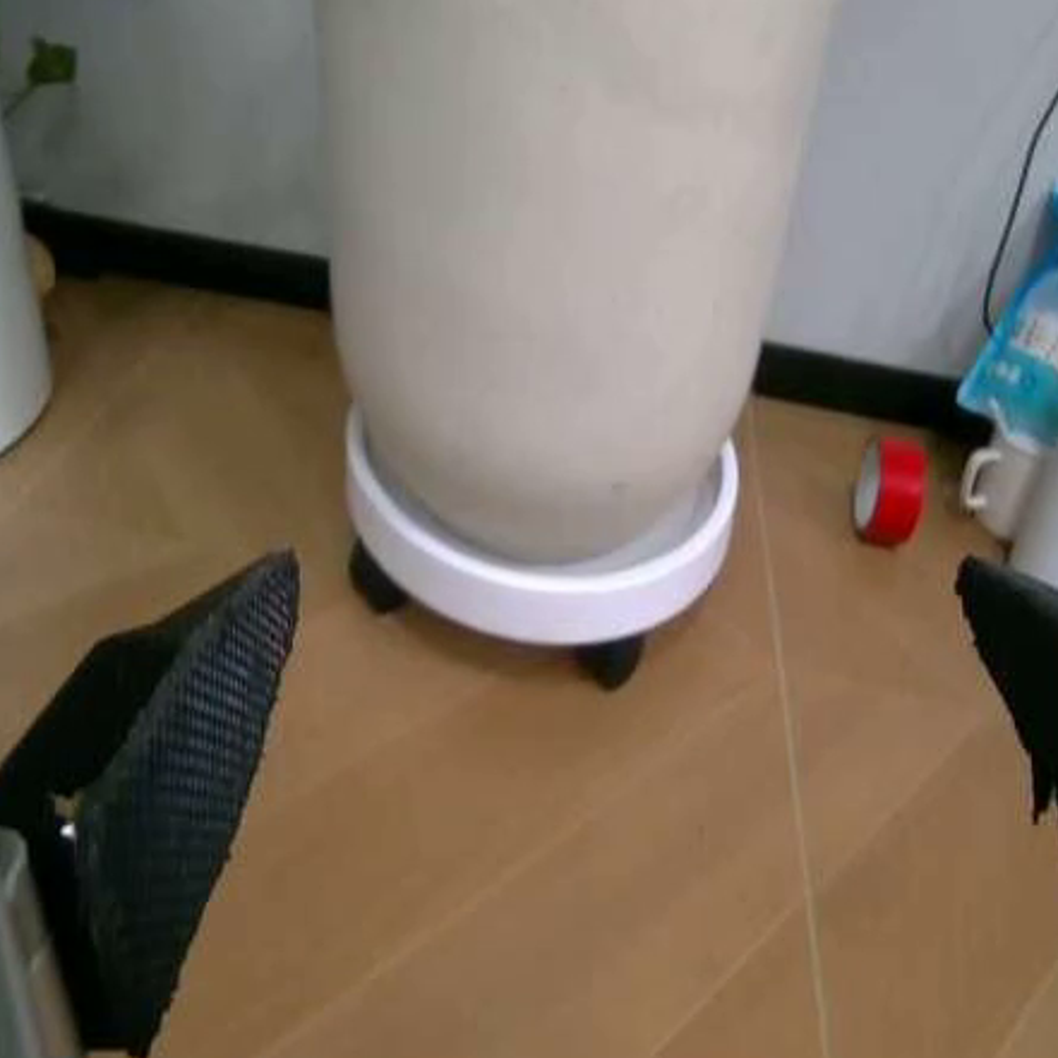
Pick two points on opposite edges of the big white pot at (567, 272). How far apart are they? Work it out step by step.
True size ~ 34.8 cm
Opposite edges: (332, 272), (776, 272)
Size in the image = 776 - 332 = 444 px
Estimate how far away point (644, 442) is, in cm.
58.9
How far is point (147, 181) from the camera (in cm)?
109.1
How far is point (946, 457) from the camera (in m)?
1.051
